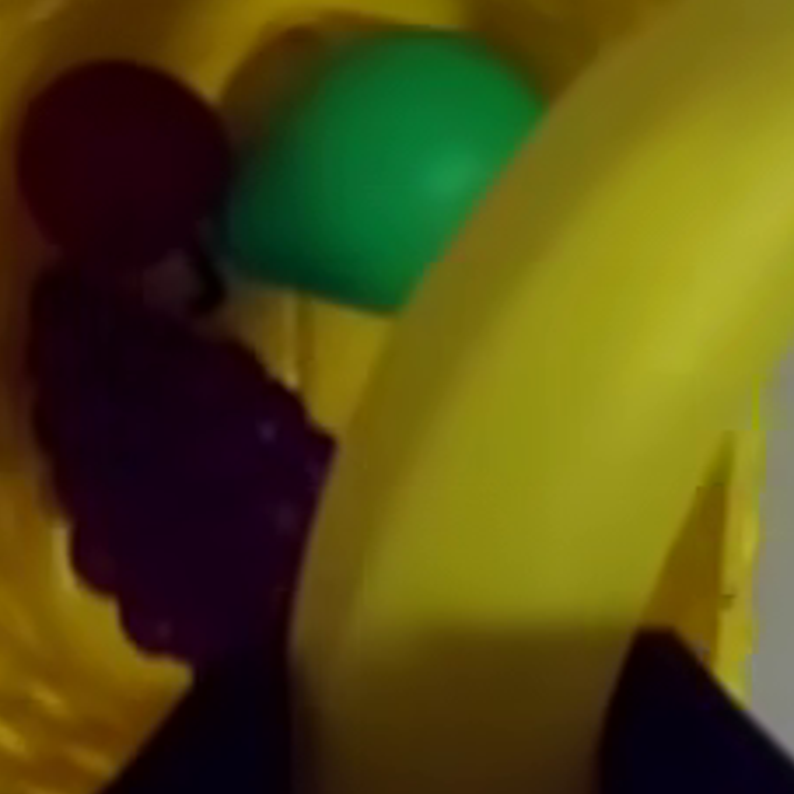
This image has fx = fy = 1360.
camera range to the green pear: 11.3 inches
camera range to the small red fruit: 11.8 inches
the green pear seen at x=393, y=166 ↔ the small red fruit seen at x=120, y=152 distance: 2.5 inches
the small red fruit_width: 2.0 inches
